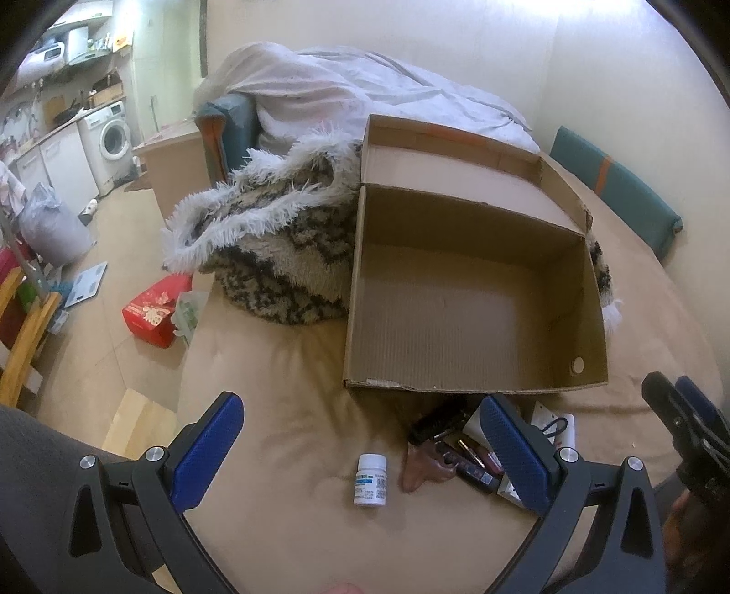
[INFO] the red box seen at 155,311 depth from viewpoint: 0.745 metres
[INFO] depth reading for the shaggy patterned blanket seen at 274,256: 0.292 metres
[INFO] the red box seen at 155,311 to the shaggy patterned blanket seen at 274,256 straight line: 0.744 metres
[INFO] the point at 401,114 camera range: 0.759 metres
[INFO] deeper of the point at 296,485 and the point at 269,197: the point at 269,197
